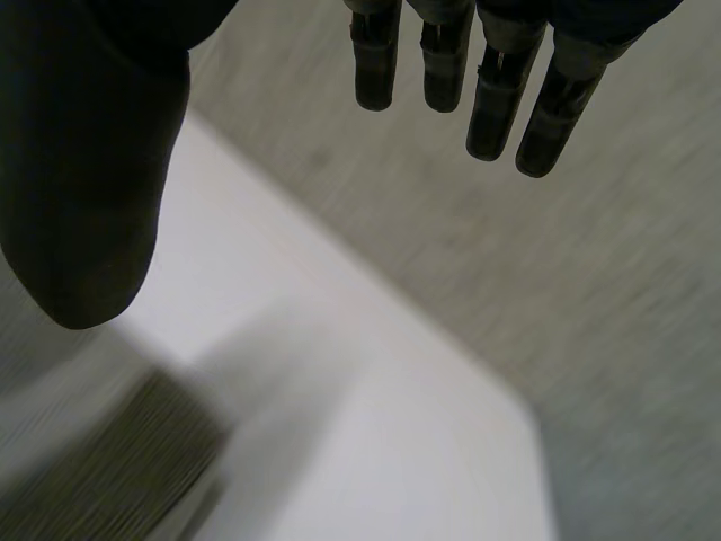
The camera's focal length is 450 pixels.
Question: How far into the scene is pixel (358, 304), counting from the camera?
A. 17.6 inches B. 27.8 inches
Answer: A

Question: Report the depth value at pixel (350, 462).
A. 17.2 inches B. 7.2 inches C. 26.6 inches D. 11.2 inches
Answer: D

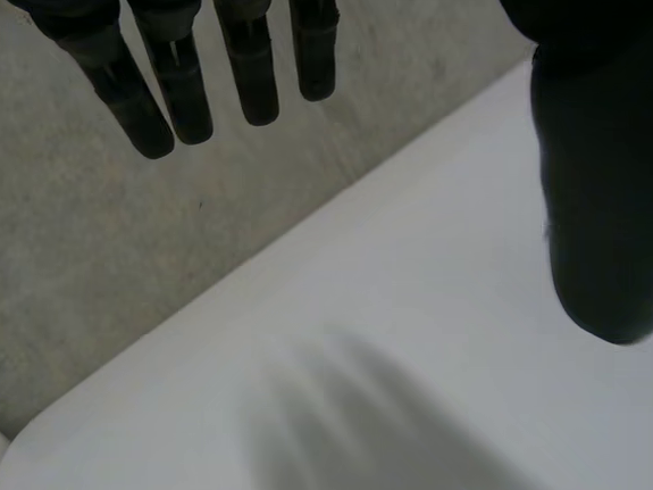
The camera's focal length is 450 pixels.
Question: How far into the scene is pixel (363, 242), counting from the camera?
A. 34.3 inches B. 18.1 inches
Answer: B

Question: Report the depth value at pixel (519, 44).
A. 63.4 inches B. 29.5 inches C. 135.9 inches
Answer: B

